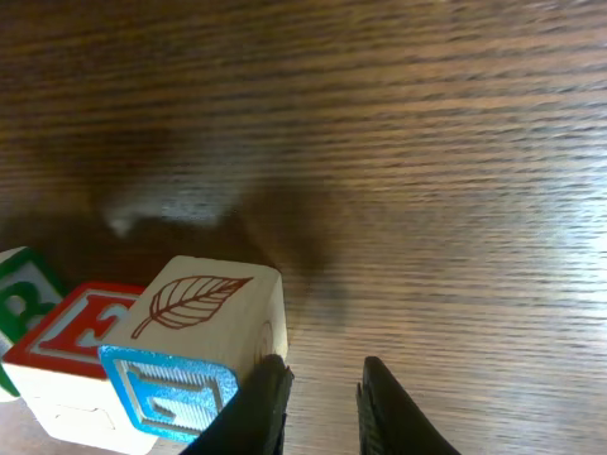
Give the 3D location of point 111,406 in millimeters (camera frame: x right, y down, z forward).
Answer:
(-43, 40, 94)

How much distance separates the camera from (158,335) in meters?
0.083

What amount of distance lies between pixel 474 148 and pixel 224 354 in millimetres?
61

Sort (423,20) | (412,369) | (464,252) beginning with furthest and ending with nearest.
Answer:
(412,369) → (464,252) → (423,20)

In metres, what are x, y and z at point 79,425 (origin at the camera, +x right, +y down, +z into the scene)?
(-0.055, 0.049, 0.103)

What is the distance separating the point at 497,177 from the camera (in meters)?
0.076

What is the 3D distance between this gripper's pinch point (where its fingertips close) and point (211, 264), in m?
0.037

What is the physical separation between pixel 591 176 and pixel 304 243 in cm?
5.8

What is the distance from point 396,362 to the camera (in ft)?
0.355

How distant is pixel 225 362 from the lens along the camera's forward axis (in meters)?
0.078

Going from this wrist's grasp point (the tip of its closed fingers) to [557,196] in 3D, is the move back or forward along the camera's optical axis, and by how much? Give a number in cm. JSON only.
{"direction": "back", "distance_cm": 2.0}

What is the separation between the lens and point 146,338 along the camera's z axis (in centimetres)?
8.2

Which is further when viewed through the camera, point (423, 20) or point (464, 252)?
point (464, 252)

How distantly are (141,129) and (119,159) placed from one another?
0.011 meters

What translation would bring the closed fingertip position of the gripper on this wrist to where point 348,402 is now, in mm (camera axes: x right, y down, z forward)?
(10, 18, 27)

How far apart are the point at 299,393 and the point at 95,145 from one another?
89mm

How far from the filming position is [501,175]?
0.248 feet

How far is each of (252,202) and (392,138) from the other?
0.034 metres

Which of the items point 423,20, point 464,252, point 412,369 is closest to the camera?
point 423,20

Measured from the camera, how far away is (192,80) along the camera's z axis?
0.081 metres

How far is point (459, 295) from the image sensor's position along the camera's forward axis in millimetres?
92

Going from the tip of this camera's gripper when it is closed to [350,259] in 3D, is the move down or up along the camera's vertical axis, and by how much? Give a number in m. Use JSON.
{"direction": "up", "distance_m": 0.027}

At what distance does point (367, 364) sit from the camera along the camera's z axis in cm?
8.7

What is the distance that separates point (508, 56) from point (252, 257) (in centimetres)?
6.8

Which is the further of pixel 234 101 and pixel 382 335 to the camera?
pixel 382 335

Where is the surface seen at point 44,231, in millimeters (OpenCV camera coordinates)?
(-71, 1, 114)
